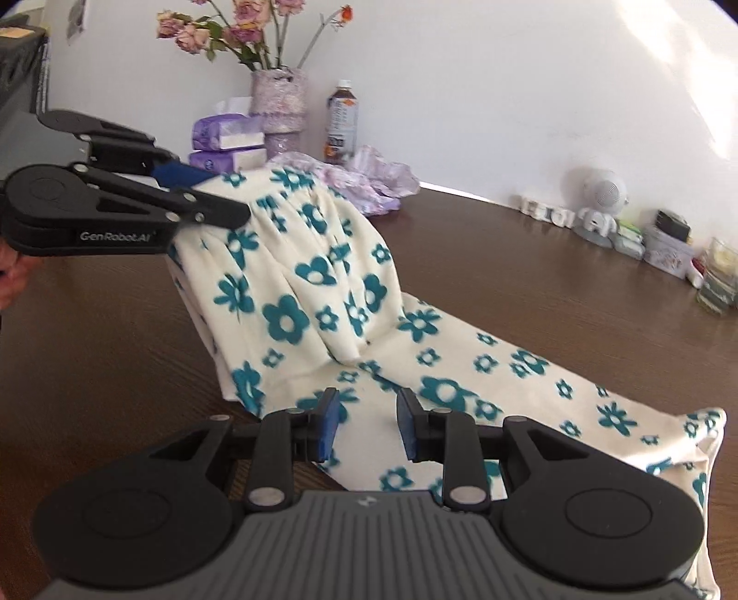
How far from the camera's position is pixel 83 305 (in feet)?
0.834

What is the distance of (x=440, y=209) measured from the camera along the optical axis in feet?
1.759

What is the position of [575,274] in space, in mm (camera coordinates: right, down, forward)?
(259, -47, 375)

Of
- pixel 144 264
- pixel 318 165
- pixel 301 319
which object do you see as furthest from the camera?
pixel 318 165

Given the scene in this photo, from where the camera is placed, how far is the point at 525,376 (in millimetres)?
208

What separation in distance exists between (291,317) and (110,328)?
177 millimetres

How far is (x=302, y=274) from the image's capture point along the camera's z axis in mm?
208

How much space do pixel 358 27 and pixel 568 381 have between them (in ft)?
2.416

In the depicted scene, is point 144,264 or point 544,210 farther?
point 544,210

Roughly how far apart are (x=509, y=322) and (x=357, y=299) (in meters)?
0.135

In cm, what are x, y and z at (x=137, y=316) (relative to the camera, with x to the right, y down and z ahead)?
(-19.8, 0.4, 24.9)

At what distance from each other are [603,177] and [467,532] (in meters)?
0.618

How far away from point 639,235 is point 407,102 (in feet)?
1.661

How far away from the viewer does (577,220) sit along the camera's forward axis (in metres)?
0.537

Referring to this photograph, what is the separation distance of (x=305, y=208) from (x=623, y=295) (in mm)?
381

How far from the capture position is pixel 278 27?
48.2 cm

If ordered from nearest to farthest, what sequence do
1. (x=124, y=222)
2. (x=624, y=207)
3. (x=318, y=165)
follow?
1. (x=124, y=222)
2. (x=318, y=165)
3. (x=624, y=207)

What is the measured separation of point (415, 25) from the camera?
1.629 ft

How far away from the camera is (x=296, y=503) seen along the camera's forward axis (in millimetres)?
54

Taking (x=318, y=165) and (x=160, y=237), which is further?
(x=318, y=165)

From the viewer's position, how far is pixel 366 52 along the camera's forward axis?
56.3 cm

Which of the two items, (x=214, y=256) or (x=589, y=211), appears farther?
(x=589, y=211)

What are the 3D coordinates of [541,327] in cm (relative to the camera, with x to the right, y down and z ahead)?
(15.0, 1.3, 27.3)
